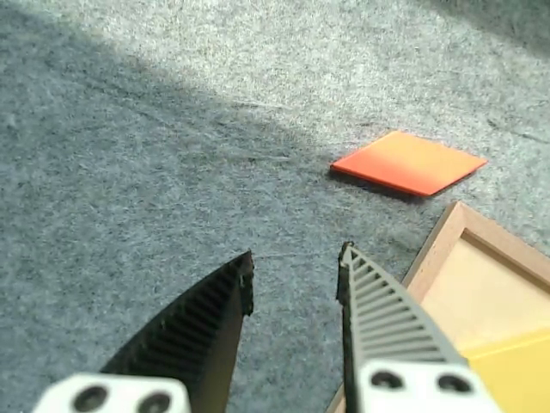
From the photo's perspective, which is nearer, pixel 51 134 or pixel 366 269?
pixel 366 269

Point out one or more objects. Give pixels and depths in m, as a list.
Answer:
- orange parallelogram (408, 163): 0.182 m

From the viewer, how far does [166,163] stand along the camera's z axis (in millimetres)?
183

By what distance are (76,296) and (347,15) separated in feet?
0.609

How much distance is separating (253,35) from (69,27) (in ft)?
0.284

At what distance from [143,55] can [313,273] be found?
5.15 inches

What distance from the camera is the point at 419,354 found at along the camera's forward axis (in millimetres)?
79

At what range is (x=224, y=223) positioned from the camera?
0.183 meters

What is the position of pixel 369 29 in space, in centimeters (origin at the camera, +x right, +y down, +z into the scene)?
(4.7, -8.8, 19.3)

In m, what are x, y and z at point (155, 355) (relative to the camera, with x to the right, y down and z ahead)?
(-0.026, 0.032, 0.084)

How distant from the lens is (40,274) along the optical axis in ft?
0.579

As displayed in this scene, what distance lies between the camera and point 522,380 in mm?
179

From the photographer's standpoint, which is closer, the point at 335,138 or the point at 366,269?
the point at 366,269

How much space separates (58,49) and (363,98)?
0.480 ft

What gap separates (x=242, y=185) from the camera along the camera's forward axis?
18.5 centimetres

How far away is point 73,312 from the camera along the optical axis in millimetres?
177

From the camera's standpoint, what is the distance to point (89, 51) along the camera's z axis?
183 millimetres
